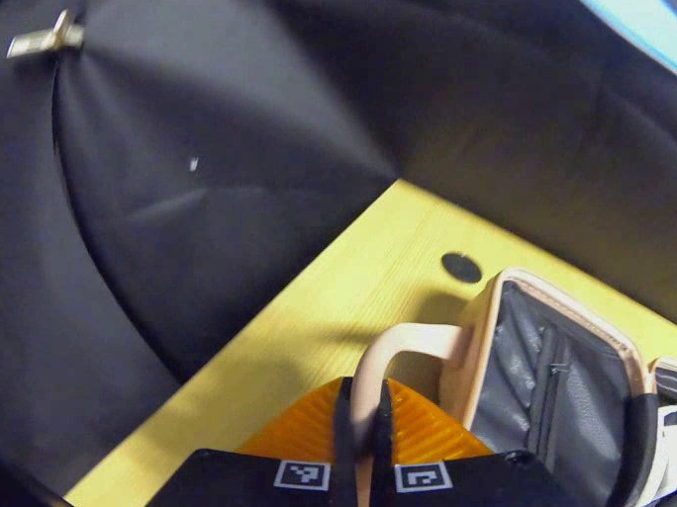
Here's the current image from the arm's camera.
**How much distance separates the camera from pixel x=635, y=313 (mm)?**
345 millimeters.

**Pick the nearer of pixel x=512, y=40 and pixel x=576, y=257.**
Pixel x=512, y=40.

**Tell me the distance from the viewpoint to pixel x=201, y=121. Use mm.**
340 millimeters.

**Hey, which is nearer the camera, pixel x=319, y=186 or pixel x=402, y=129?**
Pixel x=402, y=129.

